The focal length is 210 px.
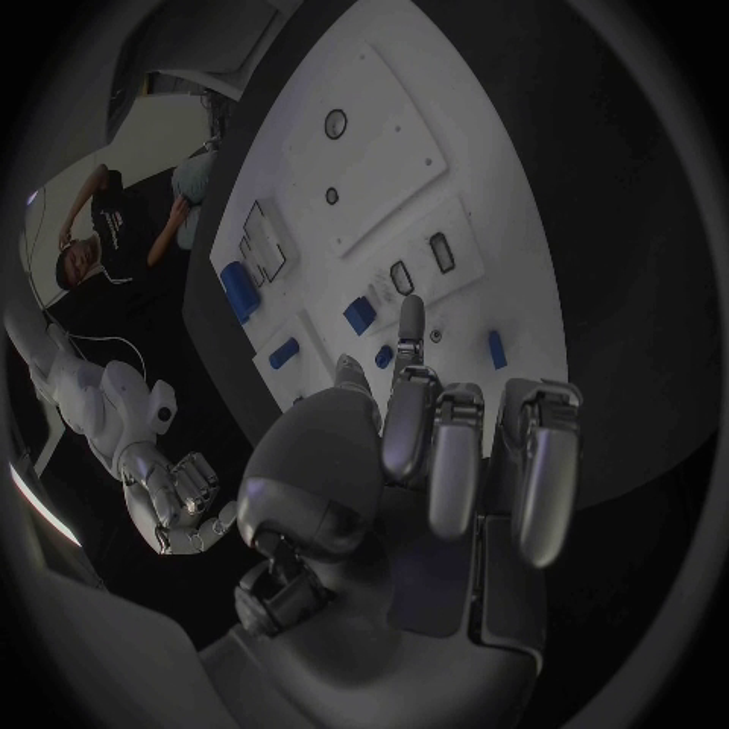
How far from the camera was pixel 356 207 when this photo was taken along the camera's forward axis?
15.1 cm

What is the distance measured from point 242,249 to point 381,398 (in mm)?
233

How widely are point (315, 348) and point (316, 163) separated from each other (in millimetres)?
155

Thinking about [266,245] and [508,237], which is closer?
[508,237]

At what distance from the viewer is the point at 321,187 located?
0.507 feet

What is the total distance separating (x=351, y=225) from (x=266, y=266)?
111 millimetres

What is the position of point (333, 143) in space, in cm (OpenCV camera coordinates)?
(-2.9, -14.8, 13.3)

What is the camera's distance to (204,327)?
15.76 inches

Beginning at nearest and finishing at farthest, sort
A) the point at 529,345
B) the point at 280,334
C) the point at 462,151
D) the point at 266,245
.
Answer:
1. the point at 462,151
2. the point at 529,345
3. the point at 266,245
4. the point at 280,334

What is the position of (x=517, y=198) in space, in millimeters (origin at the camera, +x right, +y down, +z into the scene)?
(106, -94, 104)

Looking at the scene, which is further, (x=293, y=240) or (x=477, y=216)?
(x=293, y=240)

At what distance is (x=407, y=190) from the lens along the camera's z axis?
13.0 cm

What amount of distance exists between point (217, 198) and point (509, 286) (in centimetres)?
38.3

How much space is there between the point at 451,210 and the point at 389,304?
80 millimetres

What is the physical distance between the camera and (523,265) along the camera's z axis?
0.396 ft

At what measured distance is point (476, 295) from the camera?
0.15m

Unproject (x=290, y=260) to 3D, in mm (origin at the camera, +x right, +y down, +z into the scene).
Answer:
(-79, -86, 194)

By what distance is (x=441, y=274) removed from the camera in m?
0.14

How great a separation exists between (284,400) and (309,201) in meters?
0.23

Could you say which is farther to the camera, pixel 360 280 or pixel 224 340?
pixel 224 340

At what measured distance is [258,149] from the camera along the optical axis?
16.4 centimetres

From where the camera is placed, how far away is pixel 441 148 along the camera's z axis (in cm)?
11.2

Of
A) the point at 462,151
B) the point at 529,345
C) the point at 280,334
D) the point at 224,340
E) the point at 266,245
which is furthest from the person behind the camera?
the point at 224,340
